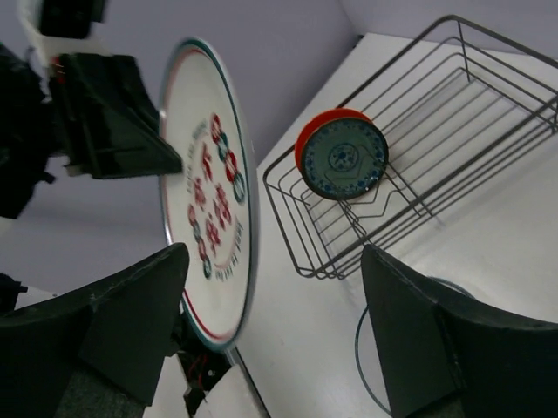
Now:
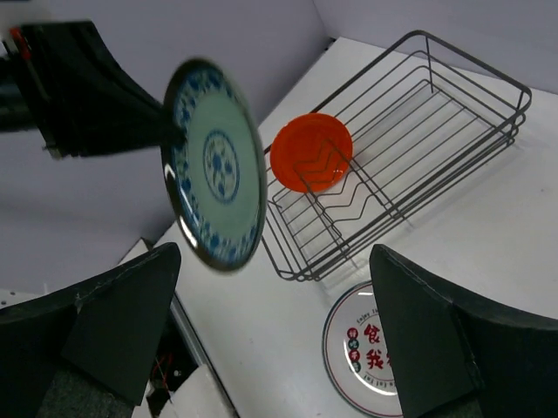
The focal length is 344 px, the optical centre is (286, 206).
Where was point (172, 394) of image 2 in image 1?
[206, 393]
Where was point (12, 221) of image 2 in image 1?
[63, 226]
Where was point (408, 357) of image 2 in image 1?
on the gripper
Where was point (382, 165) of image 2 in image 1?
[412, 160]
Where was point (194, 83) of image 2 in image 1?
moved
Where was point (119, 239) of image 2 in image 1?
[158, 242]
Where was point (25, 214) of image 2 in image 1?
[74, 220]
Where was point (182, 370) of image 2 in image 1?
[216, 370]
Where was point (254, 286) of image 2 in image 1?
[284, 286]
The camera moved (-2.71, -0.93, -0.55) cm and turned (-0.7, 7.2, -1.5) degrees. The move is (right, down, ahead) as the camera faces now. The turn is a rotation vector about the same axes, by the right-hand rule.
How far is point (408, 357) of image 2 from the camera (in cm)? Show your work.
In image 1: it moves with the camera, so can't triangulate
Estimated depth: about 10.0 cm
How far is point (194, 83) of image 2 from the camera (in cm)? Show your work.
In image 1: it moved, so can't triangulate
Estimated depth: about 24.6 cm
